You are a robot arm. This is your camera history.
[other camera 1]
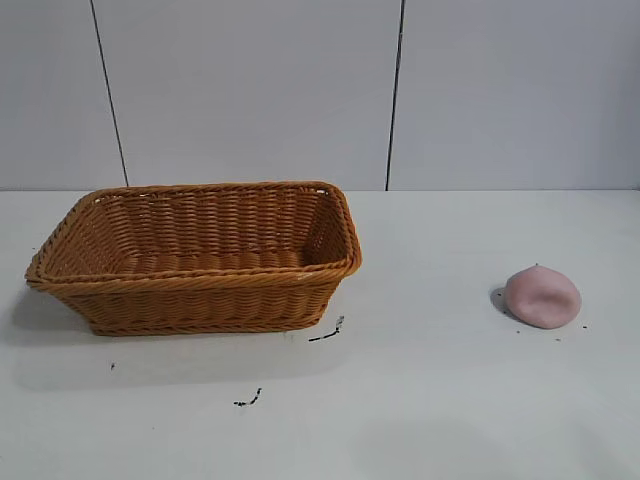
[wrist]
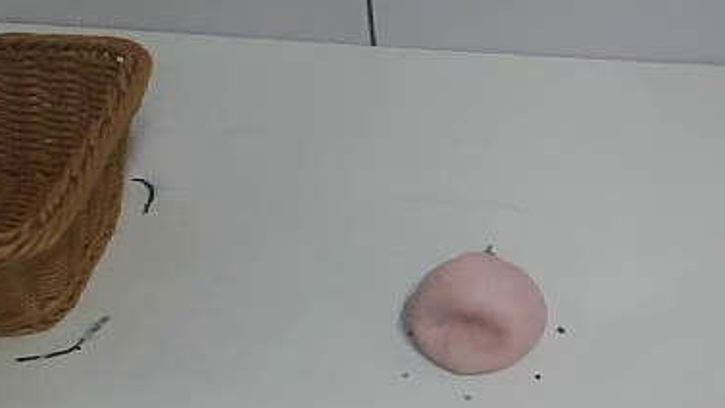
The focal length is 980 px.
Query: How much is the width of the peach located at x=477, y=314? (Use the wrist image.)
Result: 2.5 in
